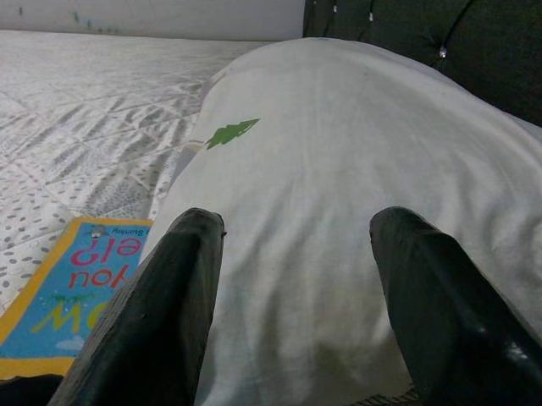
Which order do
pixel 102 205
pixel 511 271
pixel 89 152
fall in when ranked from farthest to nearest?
pixel 89 152 > pixel 102 205 > pixel 511 271

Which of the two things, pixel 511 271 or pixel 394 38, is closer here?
pixel 511 271

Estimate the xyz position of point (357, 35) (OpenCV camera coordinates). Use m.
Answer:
(0.187, -0.352, 0.733)

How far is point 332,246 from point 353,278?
0.020 meters

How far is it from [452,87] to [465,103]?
0.088ft

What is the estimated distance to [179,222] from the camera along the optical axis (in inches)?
3.40

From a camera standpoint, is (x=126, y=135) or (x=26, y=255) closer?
(x=26, y=255)

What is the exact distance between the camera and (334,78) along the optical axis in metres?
0.311

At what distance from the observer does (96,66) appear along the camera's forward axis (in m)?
0.922

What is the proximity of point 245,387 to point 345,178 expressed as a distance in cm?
13.3

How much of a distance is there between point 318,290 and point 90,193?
366mm

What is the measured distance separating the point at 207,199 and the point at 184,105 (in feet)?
1.802

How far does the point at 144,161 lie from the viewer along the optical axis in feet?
1.700

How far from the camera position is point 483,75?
14.78 inches

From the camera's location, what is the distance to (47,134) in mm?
568

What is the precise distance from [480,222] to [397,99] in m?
0.130

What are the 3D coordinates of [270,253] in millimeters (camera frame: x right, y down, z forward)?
(0, 30, 192)

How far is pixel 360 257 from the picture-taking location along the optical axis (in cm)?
18.6

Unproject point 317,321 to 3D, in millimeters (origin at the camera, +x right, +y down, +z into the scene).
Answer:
(25, 65, 184)

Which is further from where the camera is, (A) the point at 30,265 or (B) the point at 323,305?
(A) the point at 30,265

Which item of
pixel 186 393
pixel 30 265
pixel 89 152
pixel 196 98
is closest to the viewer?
pixel 186 393

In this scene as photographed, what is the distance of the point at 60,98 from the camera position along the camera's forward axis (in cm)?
71.2

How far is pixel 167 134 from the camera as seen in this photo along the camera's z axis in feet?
1.967
